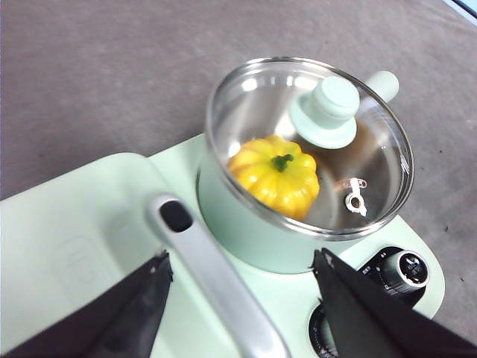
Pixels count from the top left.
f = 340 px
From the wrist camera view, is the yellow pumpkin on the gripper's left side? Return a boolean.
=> false
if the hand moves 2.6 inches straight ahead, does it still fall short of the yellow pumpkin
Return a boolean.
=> true
